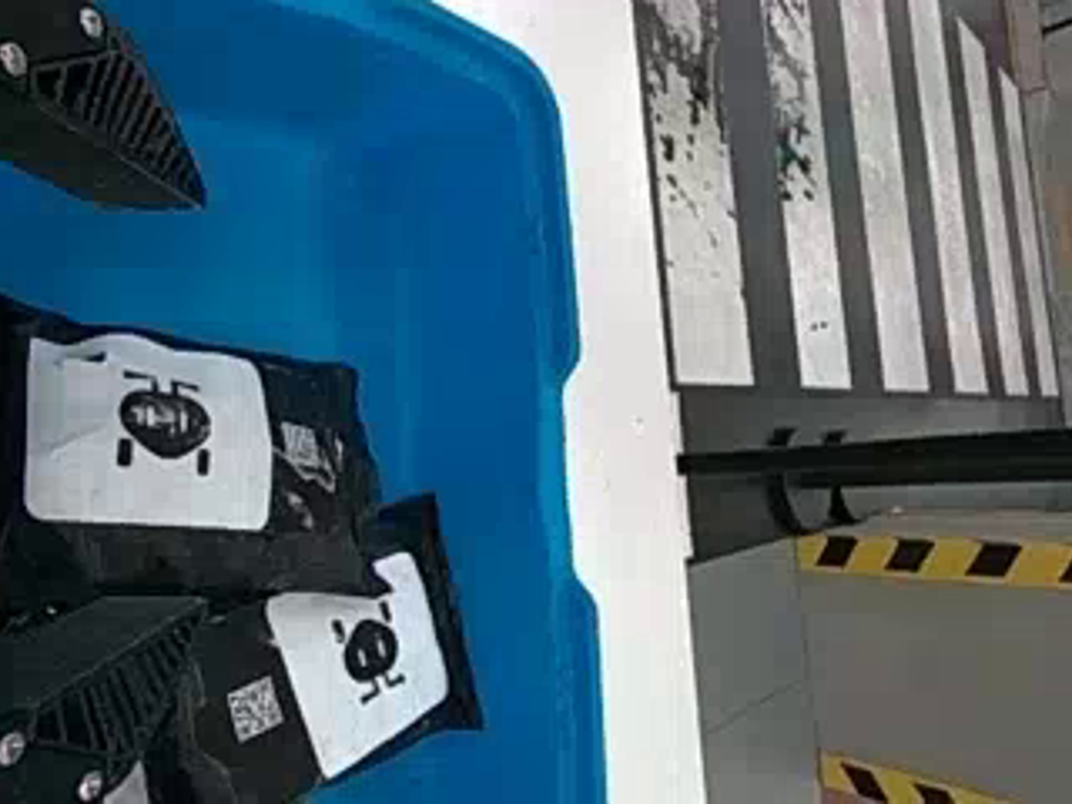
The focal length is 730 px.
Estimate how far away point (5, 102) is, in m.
0.116
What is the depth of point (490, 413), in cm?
28.1
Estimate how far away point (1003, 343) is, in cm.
396.3
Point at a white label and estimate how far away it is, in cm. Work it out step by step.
Location: (145, 413)
Edges: (30, 427), (271, 435)
Span in the image = sqrt((271 - 30)^2 + (435 - 427)^2) = 241 px
Actual span ≈ 6.3 cm
Depth = focal length * actual span / span in the image = 730 * 6.3 / 241 = 19.1 cm
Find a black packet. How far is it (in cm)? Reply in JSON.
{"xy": [162, 460], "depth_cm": 18.9}
